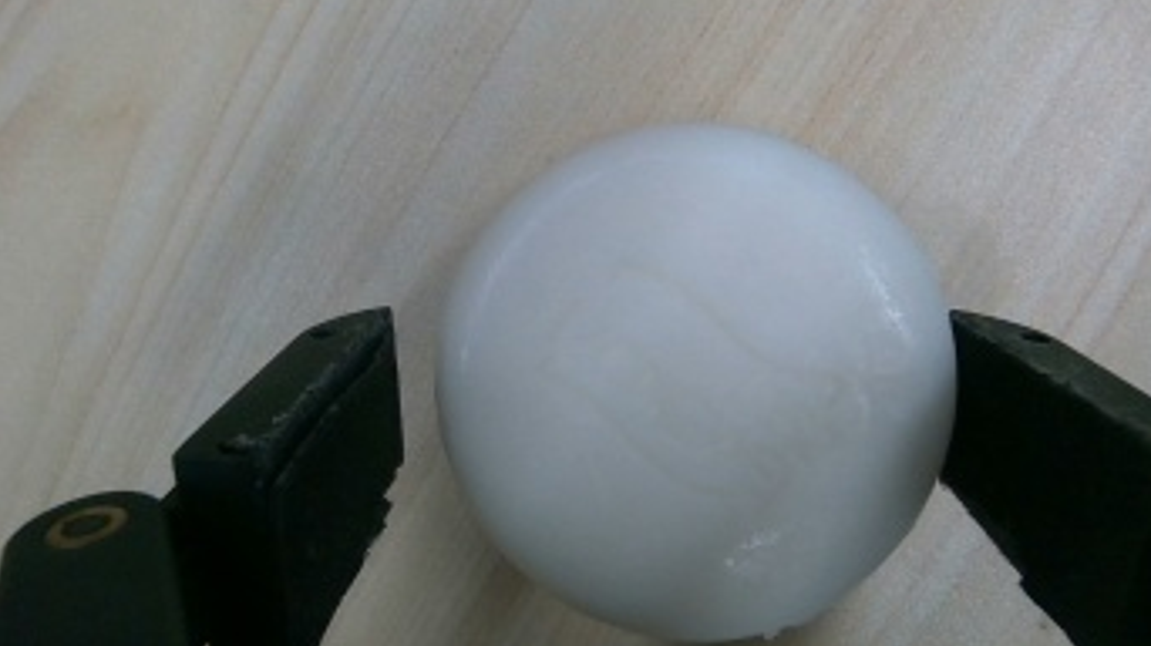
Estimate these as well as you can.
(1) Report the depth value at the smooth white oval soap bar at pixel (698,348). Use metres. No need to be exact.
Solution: 0.07 metres.
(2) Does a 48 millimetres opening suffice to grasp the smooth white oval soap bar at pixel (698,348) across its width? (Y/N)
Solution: N.
